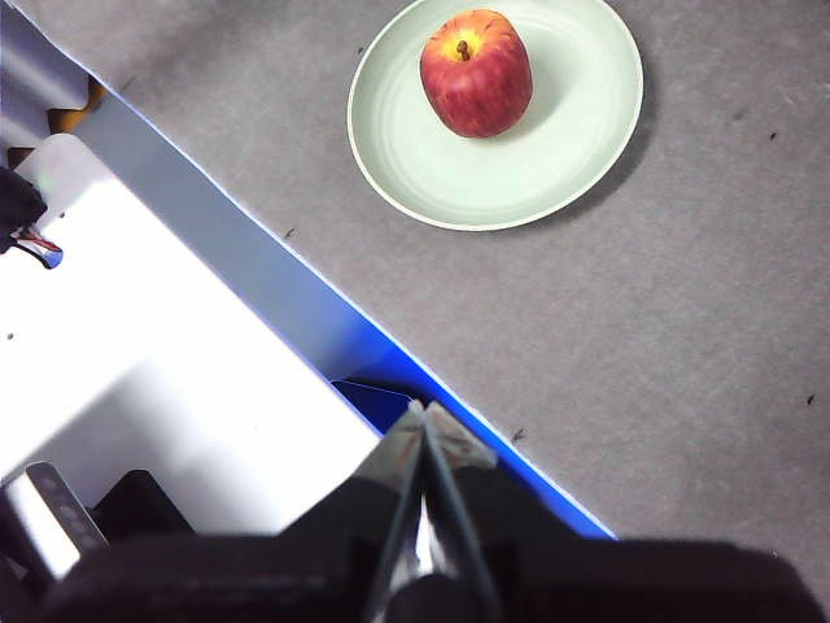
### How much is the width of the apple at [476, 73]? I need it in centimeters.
Roughly 6.7 cm.

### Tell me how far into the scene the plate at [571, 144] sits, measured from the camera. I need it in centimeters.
Roughly 39.7 cm.

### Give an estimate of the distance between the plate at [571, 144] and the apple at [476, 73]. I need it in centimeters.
Roughly 8.5 cm.

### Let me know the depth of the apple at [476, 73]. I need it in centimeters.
Roughly 35.8 cm.

